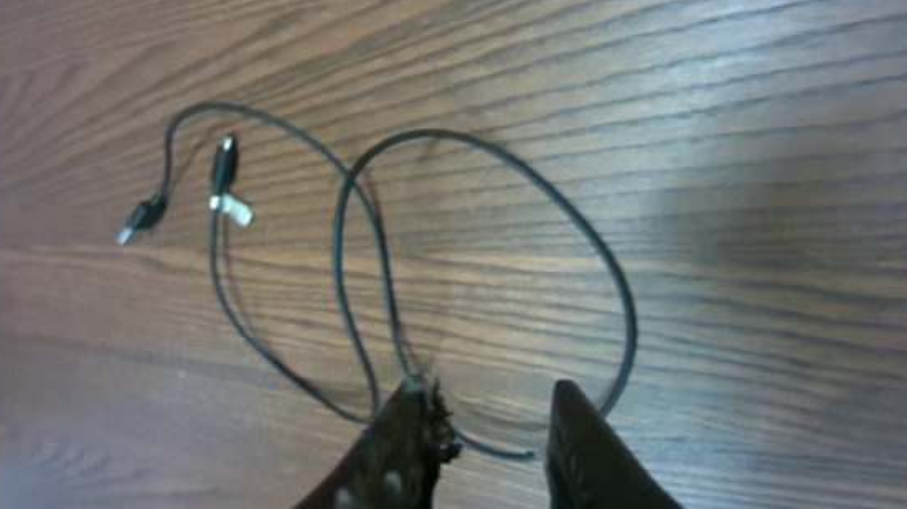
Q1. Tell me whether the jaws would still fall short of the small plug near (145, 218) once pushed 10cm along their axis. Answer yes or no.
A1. Yes.

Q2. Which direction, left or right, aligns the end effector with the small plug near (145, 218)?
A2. Left.

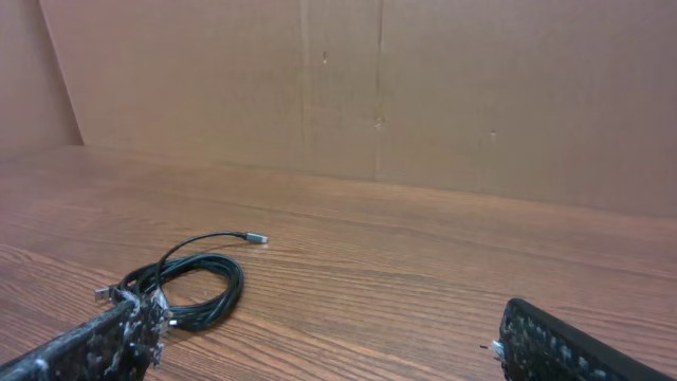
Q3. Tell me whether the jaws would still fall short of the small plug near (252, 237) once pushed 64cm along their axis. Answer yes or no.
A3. No.

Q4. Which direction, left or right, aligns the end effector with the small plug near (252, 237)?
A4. Left.

